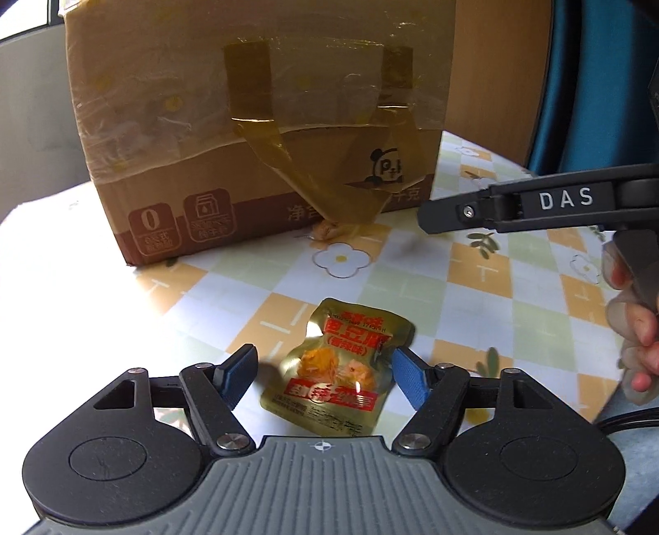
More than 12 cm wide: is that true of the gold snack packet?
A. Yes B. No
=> B
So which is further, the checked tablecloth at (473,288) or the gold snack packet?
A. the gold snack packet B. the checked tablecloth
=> B
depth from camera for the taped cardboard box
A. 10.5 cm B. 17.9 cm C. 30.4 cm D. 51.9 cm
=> B
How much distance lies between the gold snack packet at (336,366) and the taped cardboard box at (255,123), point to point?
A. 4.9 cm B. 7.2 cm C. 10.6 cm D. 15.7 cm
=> D
